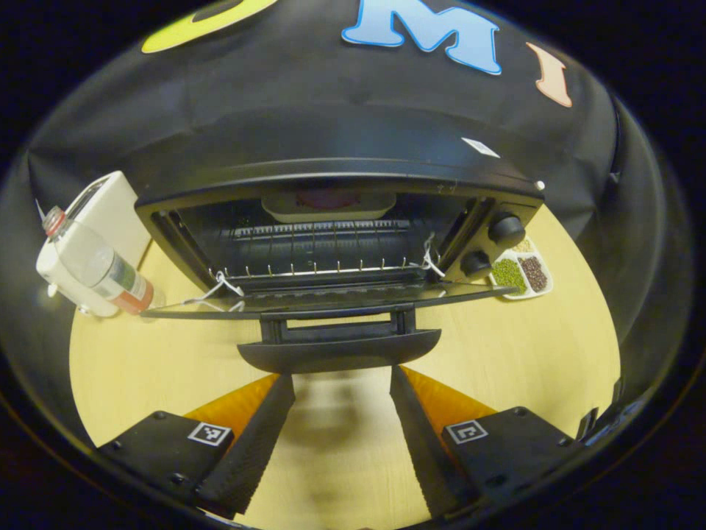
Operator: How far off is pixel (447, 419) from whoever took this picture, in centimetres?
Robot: 7.5 centimetres or so.
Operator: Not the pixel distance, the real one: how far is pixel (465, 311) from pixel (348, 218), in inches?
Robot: Roughly 7.6 inches.
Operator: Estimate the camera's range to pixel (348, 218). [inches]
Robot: Estimated at 10.8 inches.
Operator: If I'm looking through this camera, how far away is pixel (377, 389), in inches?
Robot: Approximately 8.1 inches.
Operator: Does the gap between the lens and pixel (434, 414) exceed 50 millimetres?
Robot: Yes.
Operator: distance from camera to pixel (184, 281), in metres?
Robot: 0.264 metres.
